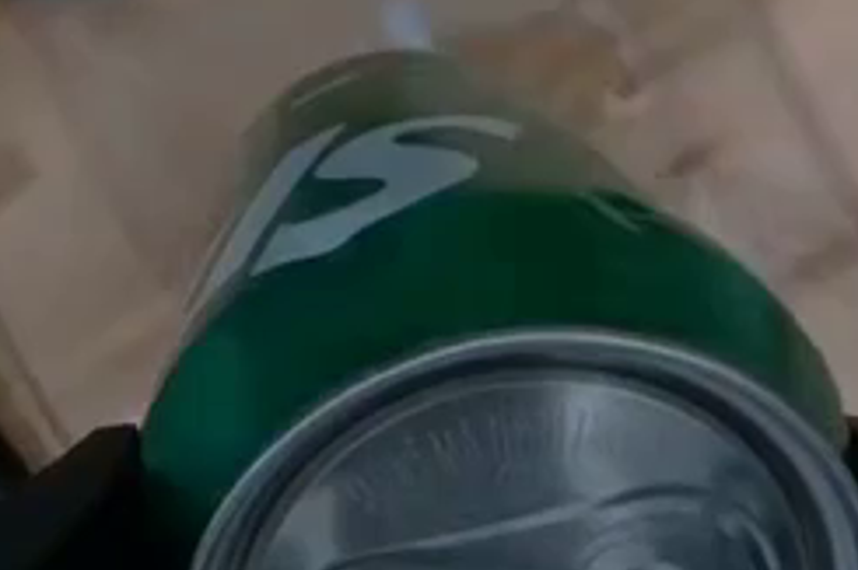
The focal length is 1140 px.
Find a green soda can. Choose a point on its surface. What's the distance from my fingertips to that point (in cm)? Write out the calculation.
Where the fingertips would meet: at (460, 485), depth ≈ 11.0 cm
Green soda can: at (513, 519), depth ≈ 8.4 cm
Forward = object depth − fingertip depth = 8.4 − 11.0 = -2.6 cm
Right of the fingertips ≈ 0.2 cm
Down from the fingertips ≈ -0.2 cm
Straight-line distance = √(forward² + right² + down²) = √((-2.6)² + 0.2² + (-0.2)²) = 2.6 cm
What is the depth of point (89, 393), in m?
0.327
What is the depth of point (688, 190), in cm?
29.8
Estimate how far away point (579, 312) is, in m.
0.082
